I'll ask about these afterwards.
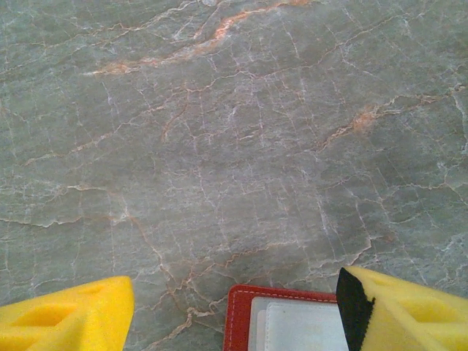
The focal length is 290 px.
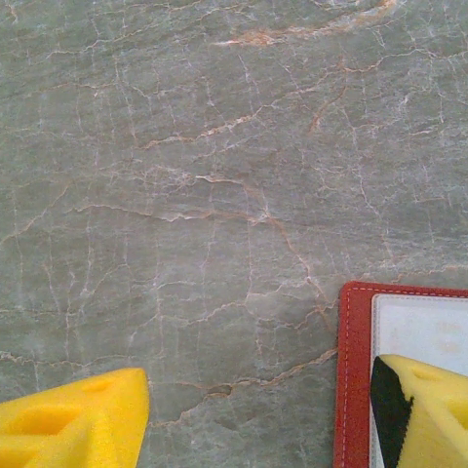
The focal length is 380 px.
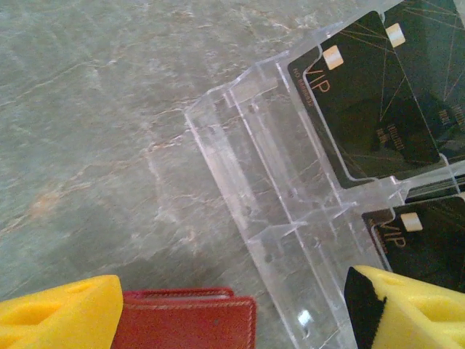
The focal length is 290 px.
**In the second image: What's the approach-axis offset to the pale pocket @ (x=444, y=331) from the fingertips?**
6.2 cm

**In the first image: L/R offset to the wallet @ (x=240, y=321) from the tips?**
0.3 cm to the right

